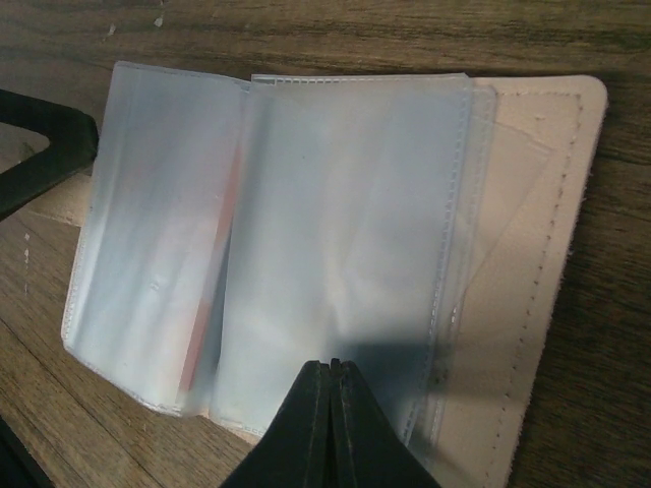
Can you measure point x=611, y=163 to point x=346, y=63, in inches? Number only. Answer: 2.7
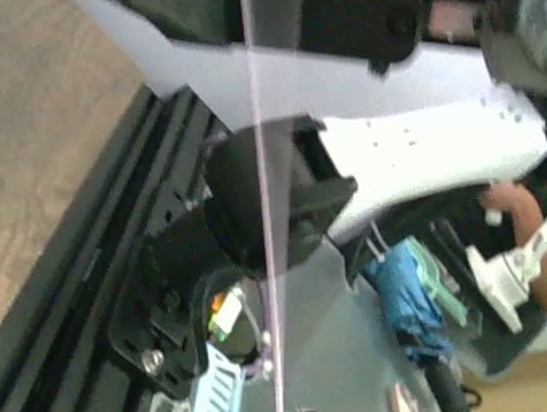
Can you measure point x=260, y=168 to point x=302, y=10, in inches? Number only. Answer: 7.7
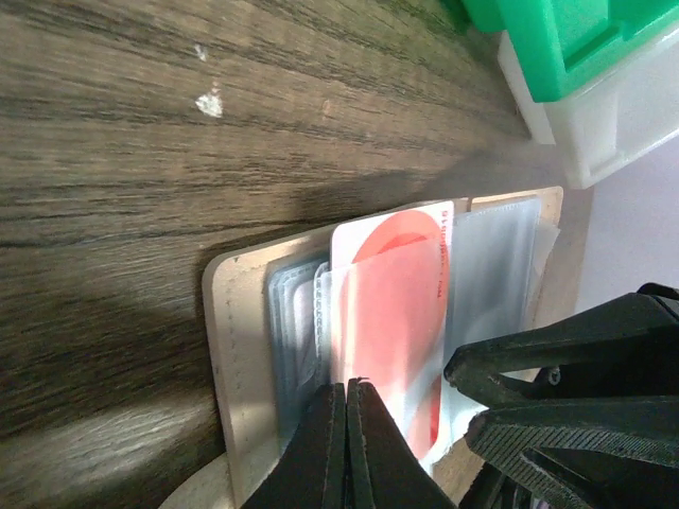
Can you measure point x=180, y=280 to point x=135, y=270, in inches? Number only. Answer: 0.3
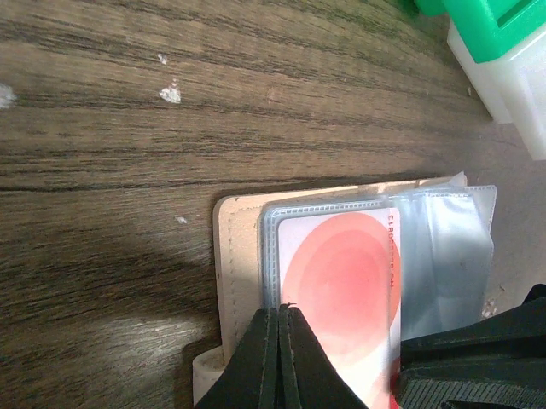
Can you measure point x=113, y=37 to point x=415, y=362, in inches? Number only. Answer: 5.8
